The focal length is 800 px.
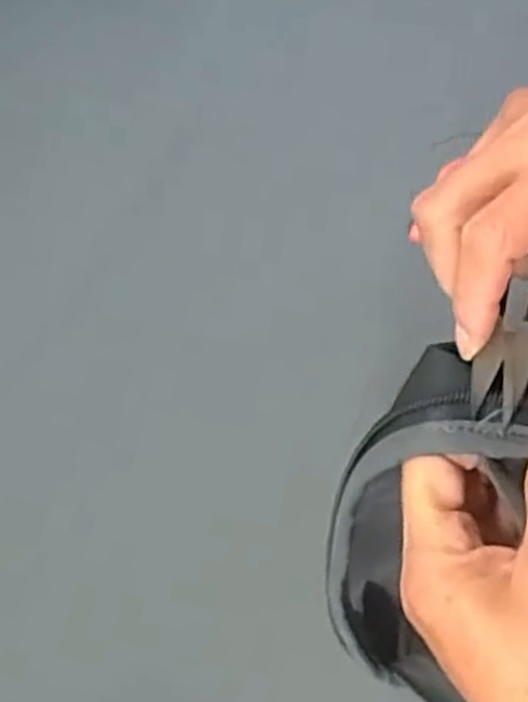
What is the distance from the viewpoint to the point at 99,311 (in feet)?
1.835

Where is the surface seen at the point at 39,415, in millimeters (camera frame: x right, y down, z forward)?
(-149, 40, 554)

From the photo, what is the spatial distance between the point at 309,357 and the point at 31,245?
0.206 m

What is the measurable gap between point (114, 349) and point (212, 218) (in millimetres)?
113

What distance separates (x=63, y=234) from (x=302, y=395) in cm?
19.9

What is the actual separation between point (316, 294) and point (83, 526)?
21.4 cm

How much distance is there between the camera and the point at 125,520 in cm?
54.3

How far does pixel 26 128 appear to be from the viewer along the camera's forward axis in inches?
20.75

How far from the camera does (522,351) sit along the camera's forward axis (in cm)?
25.2

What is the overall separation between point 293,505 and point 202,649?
0.102 meters

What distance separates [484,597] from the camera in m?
0.229

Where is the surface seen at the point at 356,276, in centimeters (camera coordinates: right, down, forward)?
(6.4, -5.3, 54.0)

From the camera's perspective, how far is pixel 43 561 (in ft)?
1.732

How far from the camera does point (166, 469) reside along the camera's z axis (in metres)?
0.554

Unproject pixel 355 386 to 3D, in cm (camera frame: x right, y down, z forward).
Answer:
(6.4, 2.2, 55.4)

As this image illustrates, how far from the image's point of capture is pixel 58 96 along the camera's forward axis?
51.6 centimetres

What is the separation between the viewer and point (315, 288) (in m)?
0.547
